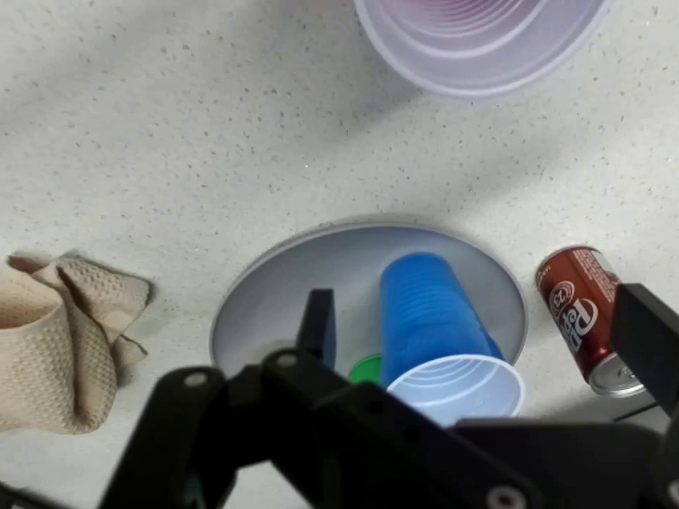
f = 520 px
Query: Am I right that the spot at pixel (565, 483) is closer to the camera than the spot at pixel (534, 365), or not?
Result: yes
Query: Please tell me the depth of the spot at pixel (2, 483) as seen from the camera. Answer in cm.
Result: 55.8
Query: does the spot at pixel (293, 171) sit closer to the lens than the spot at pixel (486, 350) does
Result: no
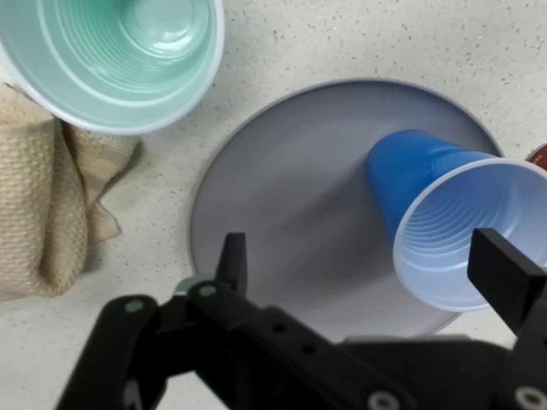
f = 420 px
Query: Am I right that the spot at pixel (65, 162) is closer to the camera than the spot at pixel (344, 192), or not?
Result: yes
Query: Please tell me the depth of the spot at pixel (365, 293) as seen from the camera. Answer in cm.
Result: 38.0
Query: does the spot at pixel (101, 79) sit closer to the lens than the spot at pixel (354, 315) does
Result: yes
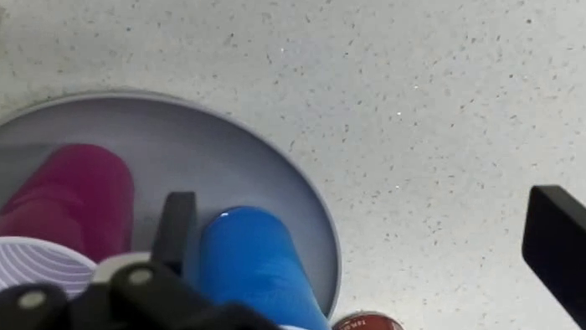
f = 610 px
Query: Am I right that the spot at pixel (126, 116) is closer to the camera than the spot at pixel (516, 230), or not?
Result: yes
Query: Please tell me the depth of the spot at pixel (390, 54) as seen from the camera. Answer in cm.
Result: 34.1
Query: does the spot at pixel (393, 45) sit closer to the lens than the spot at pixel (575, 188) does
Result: yes
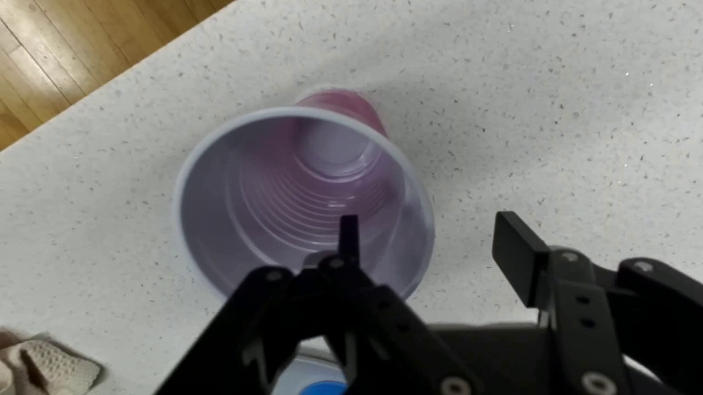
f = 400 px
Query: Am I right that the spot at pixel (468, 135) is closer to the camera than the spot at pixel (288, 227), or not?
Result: no
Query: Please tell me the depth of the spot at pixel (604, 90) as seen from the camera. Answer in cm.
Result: 22.7
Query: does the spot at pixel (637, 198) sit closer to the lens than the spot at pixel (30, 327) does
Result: yes
